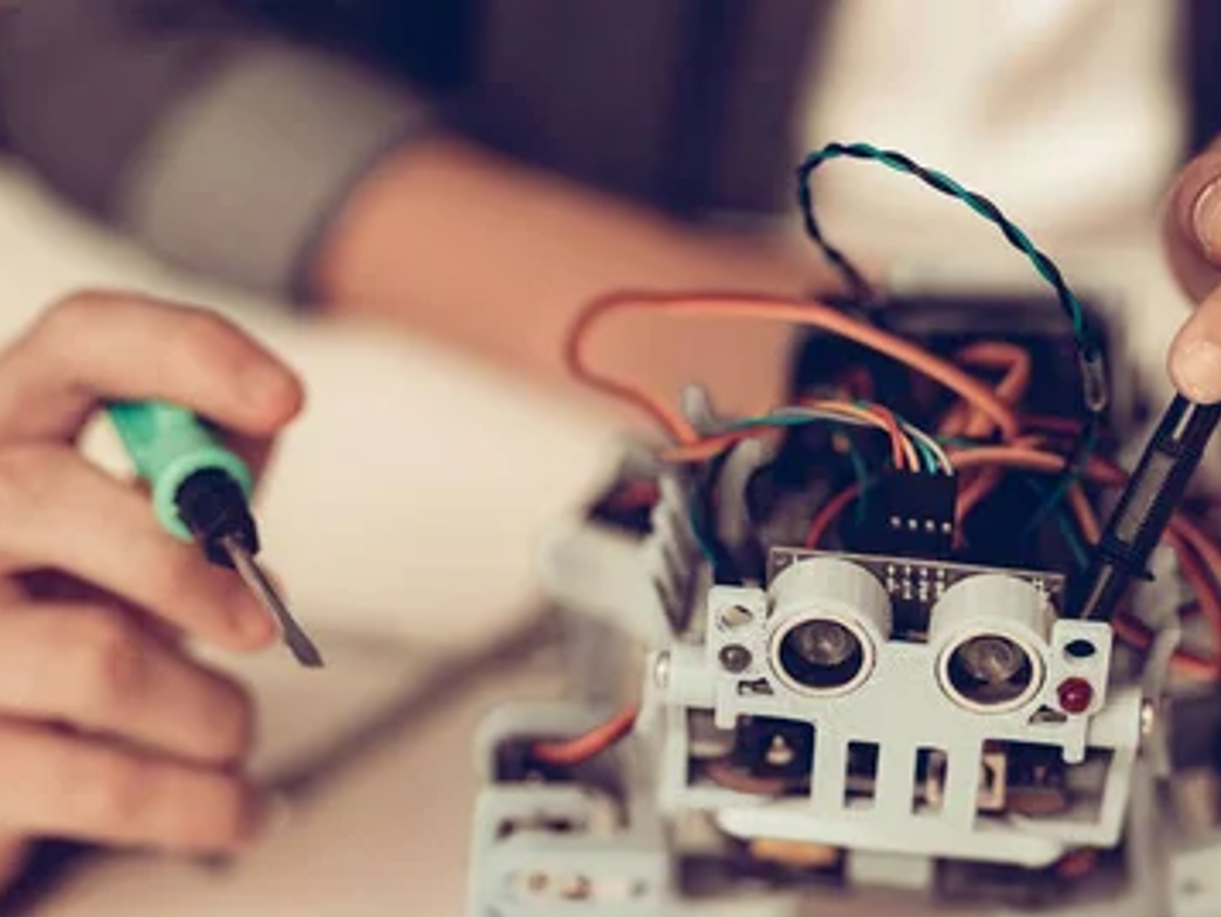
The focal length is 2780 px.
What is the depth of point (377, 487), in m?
0.609
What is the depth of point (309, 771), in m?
0.533
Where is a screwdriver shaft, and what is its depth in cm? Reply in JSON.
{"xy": [271, 603], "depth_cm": 44.1}
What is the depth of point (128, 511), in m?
0.454
